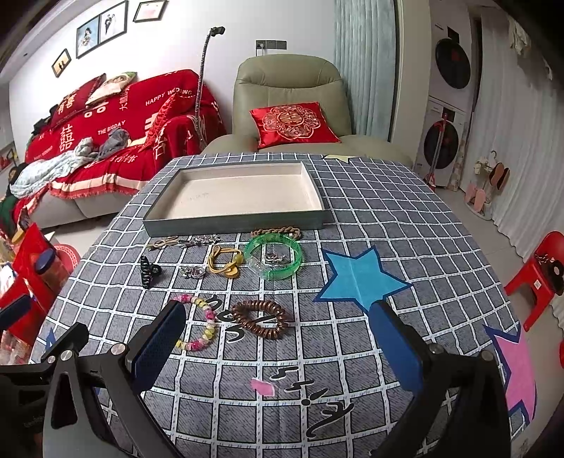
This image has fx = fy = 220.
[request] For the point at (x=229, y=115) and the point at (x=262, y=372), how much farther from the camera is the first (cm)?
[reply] ~140.4 centimetres
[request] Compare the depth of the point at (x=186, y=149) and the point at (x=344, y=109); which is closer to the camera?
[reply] the point at (x=186, y=149)
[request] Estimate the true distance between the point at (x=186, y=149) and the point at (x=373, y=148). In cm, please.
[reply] ~93.4 centimetres
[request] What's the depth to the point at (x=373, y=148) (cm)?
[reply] ~93.1 centimetres
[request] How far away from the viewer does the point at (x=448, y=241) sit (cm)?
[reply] ~31.4 centimetres
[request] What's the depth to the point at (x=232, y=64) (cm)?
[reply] ~131.8 centimetres
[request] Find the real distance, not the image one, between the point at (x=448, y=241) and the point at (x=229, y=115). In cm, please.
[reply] ~180.3 centimetres
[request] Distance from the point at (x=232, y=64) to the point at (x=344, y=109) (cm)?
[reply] ~99.3 centimetres
